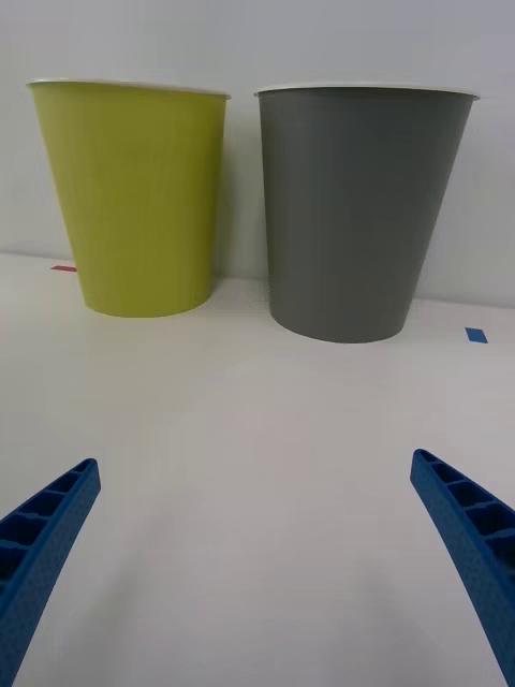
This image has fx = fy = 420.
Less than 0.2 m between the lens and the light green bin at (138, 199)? No.
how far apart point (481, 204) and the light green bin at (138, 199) Around 0.397 m, point to point.
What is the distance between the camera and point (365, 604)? 0.193 m, roughly.
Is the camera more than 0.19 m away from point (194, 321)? Yes.
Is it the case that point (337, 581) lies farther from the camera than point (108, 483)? No.
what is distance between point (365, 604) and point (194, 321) Best guess: 0.337 m.
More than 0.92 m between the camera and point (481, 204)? No.
